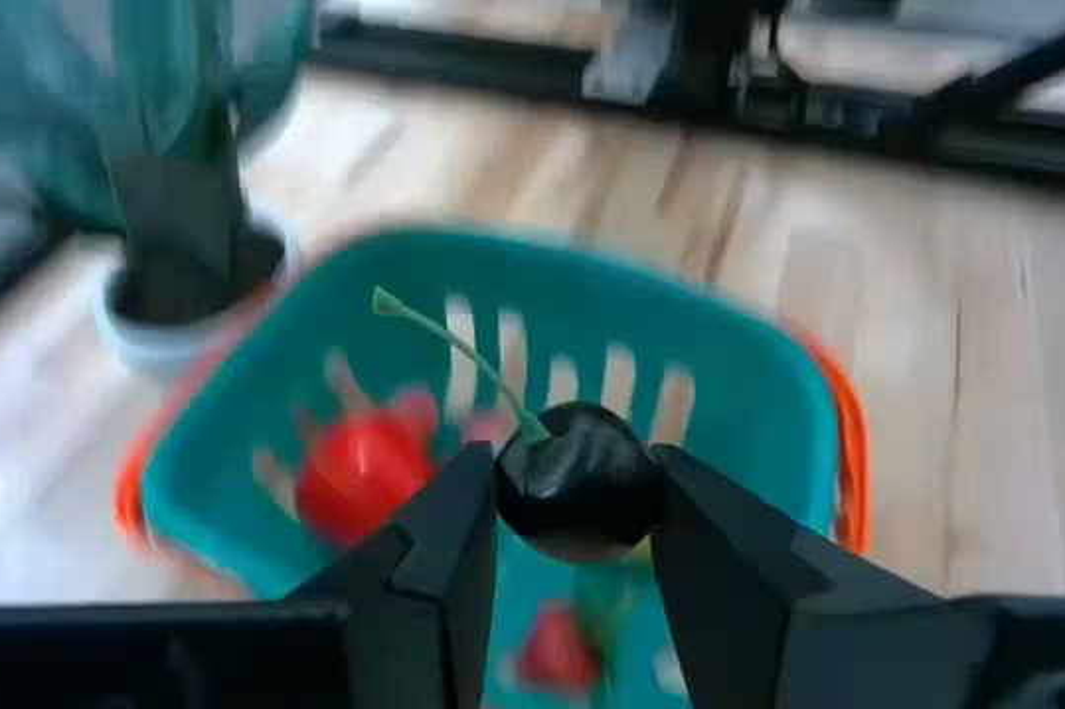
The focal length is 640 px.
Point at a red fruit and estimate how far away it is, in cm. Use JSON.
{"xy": [560, 662], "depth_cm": 25.0}
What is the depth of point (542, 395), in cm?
31.1
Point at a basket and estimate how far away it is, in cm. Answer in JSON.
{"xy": [775, 411], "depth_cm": 23.7}
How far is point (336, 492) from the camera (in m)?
0.258
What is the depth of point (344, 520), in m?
0.258
